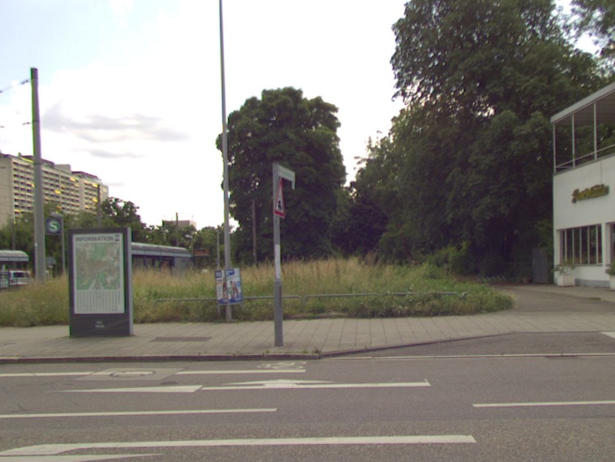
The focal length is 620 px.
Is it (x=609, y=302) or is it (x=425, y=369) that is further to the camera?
(x=609, y=302)

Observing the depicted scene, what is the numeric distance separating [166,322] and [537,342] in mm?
9236

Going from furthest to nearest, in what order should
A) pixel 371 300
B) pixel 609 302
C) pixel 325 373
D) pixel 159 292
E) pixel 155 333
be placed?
pixel 159 292, pixel 609 302, pixel 371 300, pixel 155 333, pixel 325 373

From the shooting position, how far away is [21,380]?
9397mm

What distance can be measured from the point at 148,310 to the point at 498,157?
19.4 metres

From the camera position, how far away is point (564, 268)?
83.5 ft

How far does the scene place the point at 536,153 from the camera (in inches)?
1147

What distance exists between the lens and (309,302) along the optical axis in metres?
17.0

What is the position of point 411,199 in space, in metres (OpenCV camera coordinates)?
(6.10, -1.76, 36.55)

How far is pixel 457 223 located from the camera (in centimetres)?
3635

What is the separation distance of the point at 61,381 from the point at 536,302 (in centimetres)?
1431

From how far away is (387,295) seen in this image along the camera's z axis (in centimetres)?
1624

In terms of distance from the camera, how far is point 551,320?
47.7 ft

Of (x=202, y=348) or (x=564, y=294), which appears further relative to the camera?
(x=564, y=294)

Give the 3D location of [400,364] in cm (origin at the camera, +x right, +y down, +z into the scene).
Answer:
(152, 213, 1004)

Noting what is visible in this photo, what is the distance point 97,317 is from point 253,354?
441cm

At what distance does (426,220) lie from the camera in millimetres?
35810

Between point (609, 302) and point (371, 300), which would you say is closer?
point (371, 300)

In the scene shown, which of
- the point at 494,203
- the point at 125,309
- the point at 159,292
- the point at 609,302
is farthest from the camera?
the point at 494,203

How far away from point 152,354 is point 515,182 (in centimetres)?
2241

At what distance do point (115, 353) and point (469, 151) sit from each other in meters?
23.0

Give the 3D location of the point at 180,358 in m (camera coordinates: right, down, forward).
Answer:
(-2.26, 2.20, 10.93)

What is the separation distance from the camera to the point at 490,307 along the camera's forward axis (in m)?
15.8
